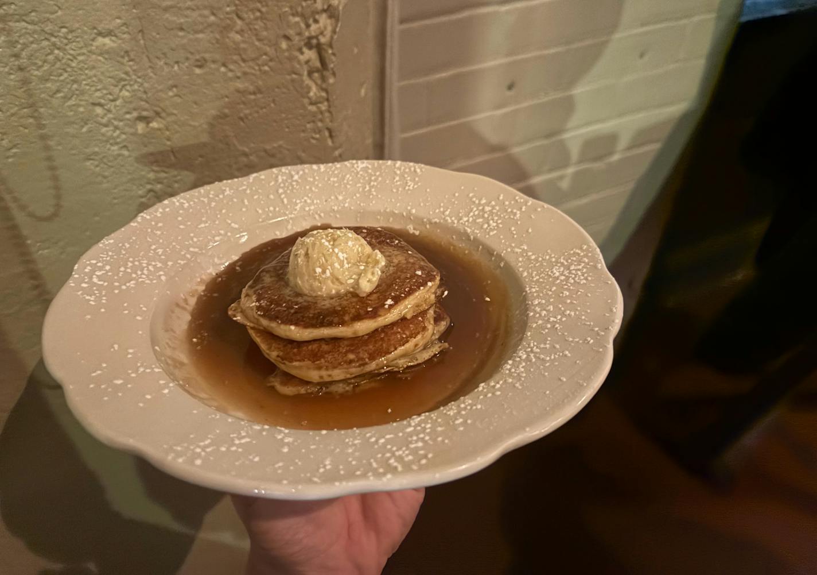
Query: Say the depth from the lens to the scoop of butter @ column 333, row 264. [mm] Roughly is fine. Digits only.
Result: 331
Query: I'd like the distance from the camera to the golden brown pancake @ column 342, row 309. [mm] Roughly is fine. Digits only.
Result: 324
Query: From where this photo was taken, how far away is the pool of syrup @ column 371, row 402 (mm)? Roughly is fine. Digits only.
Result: 321
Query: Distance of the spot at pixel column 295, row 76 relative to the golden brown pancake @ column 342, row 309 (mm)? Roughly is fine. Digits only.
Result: 190
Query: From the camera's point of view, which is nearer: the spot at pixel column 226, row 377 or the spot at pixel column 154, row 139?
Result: spot at pixel column 226, row 377
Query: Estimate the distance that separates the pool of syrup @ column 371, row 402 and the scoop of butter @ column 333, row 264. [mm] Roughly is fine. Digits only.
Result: 70
